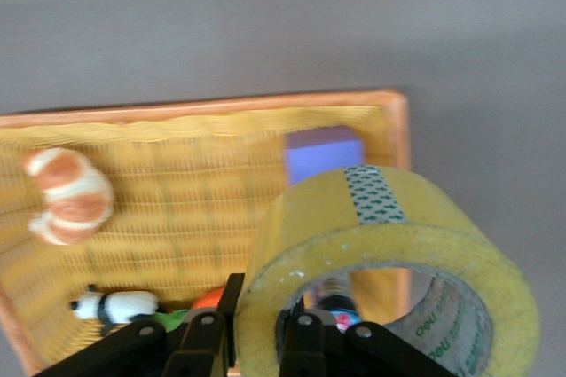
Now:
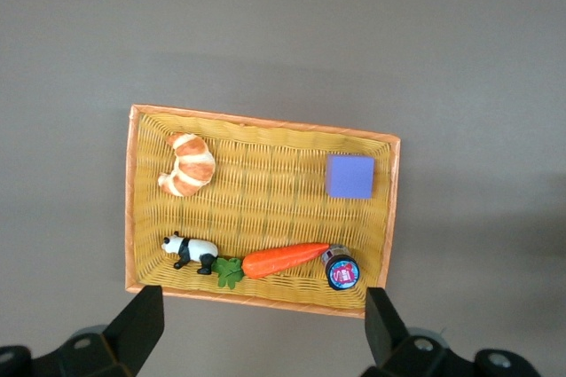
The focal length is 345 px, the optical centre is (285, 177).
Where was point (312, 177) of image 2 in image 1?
[270, 174]
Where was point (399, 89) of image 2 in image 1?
out of view
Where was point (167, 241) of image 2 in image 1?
[75, 307]
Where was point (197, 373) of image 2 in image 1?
out of view
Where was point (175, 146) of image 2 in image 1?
[32, 176]
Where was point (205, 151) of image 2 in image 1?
[82, 173]
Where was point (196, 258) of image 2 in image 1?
[124, 320]
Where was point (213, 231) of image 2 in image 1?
[145, 273]
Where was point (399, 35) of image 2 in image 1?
out of view
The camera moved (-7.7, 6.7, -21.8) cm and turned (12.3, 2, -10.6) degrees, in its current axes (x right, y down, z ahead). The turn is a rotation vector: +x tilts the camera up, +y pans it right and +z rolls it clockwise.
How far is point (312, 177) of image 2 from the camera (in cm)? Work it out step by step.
In image 1: (270, 174)
Lens distortion: small
With the camera's turn undone = (270, 174) rotated by (-12.3, -2, 10.6) degrees = (251, 245)
Parallax in y = 245 - 177 = 68 px
Pixels from centre = 245 - 177 = 68 px
Depth = (focal length * move down - pixels from centre * move ahead) / parallax = (345 * 6.7 - 68 * (-21.8)) / 68 = (2311.5 - (-1482.4)) / 68 = 3793.9 / 68 = 55.8 cm
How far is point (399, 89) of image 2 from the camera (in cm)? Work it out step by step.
In image 1: out of view, so can't triangulate
Estimated depth: about 55.2 cm
